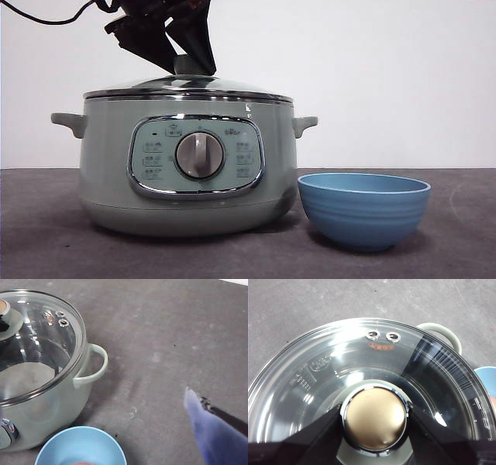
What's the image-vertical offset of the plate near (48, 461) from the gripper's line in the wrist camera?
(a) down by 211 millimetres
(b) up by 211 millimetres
a
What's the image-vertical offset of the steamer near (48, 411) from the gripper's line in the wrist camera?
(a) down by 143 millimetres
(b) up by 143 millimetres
a
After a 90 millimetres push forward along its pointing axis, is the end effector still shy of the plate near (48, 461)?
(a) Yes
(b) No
a
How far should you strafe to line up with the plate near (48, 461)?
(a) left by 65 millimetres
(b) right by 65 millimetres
a
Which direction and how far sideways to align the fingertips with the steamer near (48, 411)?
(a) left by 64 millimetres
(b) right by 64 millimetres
a
